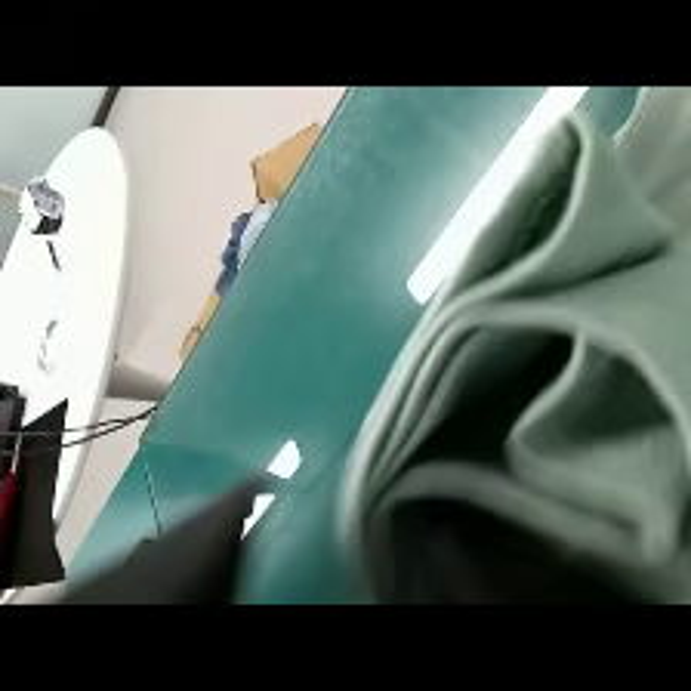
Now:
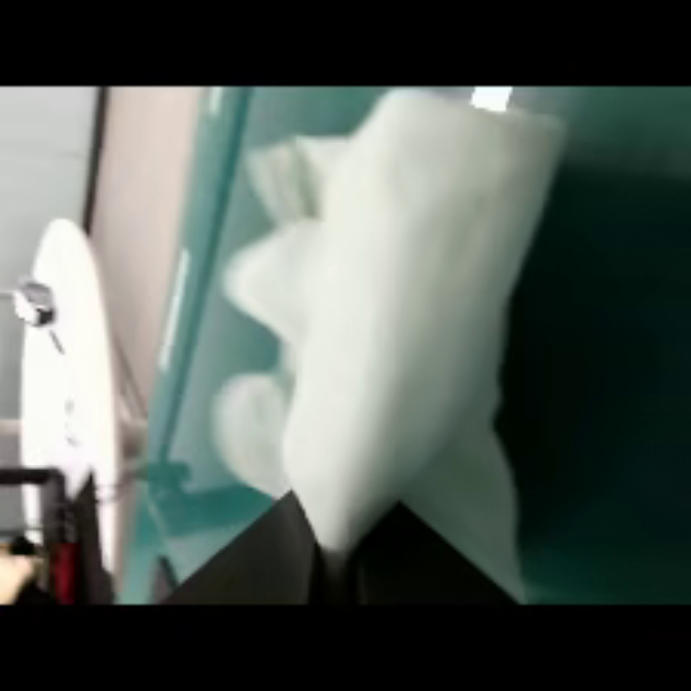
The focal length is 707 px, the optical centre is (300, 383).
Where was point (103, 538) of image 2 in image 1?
[60, 481]
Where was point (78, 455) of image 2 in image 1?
[50, 384]
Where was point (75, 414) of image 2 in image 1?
[55, 337]
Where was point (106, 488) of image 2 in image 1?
[76, 432]
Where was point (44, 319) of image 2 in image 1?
[47, 227]
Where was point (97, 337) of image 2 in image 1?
[107, 263]
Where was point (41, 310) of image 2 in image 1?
[47, 217]
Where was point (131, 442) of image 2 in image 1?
[117, 389]
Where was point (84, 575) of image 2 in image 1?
[24, 516]
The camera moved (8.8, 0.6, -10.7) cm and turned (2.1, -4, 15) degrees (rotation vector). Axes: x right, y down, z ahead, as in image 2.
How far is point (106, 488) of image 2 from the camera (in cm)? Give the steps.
Same point in image 1: (76, 432)
Lens distortion: small
With the camera's turn undone = (76, 432) rotated by (-2.1, 4, -15) degrees = (151, 506)
Disparity in x = 151 - 106 = 45 px
Pixels from centre = 151 - 300 = -149 px
Depth = (focal length * move right - pixels from centre * move ahead) / disparity = (707 * 8.8 - (-149) * (-10.7)) / 45 = (6221.6 - 1594.3) / 45 = 4627.3 / 45 = 102.8 cm
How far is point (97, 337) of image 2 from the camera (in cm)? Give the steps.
Same point in image 1: (107, 263)
Lens distortion: small
With the camera's turn undone = (107, 263) rotated by (-2.1, 4, -15) degrees = (139, 337)
Disparity in x = 139 - 97 = 42 px
Pixels from centre = 139 - 300 = -161 px
Depth = (focal length * move right - pixels from centre * move ahead) / disparity = (707 * 8.8 - (-161) * (-10.7)) / 42 = (6221.6 - 1722.7) / 42 = 4498.9 / 42 = 107.1 cm
